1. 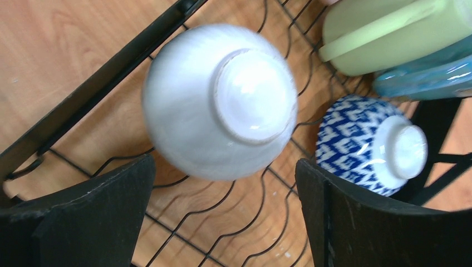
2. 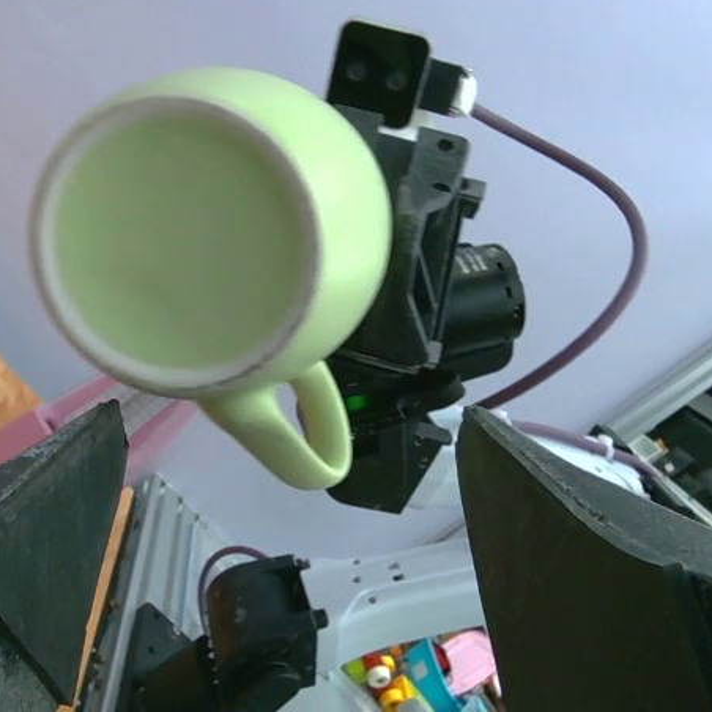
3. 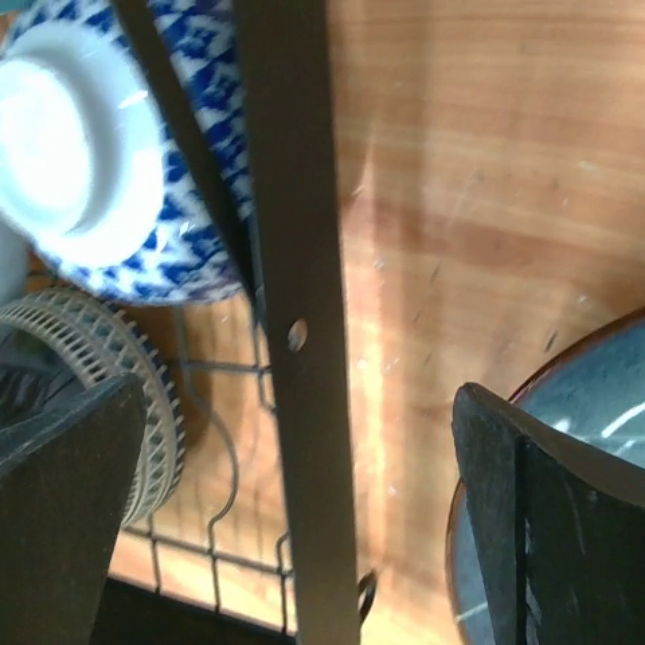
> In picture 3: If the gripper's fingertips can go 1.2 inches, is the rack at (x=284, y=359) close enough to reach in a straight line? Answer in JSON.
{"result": true}
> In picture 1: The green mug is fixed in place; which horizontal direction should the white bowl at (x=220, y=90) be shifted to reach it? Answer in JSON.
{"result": "right"}
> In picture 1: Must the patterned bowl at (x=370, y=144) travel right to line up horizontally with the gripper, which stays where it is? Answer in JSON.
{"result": false}
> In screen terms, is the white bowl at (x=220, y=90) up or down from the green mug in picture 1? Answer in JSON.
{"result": "down"}
